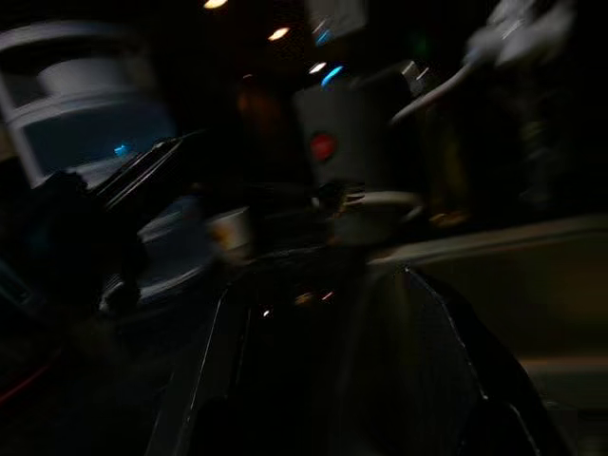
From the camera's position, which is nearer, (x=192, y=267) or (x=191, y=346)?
(x=191, y=346)

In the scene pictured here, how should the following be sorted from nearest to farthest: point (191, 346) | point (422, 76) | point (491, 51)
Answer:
point (191, 346), point (491, 51), point (422, 76)

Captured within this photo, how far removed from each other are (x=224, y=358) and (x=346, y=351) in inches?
12.41

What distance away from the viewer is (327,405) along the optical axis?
296mm

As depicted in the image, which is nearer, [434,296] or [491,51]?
[434,296]

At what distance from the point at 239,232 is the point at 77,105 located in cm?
31.1

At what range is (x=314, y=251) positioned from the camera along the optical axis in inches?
23.81

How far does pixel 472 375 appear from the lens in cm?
6.7

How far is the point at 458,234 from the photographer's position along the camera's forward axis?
1.747 feet

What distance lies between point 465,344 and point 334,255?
0.492 metres

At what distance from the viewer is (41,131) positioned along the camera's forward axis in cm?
55.6

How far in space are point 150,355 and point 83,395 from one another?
0.225 feet

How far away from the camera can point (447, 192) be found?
1.760 ft

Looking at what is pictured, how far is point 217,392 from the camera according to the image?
67mm

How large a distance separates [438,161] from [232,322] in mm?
497

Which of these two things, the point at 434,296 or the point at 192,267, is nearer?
the point at 434,296

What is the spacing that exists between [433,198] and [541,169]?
0.460 feet

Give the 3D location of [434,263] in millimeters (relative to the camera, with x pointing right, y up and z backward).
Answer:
(174, -61, -515)

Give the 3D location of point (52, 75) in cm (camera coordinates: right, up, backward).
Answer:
(-36.2, 20.3, -54.4)

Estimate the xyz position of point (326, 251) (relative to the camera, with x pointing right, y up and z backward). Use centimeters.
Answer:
(3.2, -5.1, -59.0)

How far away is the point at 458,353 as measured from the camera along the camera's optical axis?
0.243 feet

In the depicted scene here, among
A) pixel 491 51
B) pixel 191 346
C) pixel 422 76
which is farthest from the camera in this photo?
pixel 422 76

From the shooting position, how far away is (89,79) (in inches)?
22.31
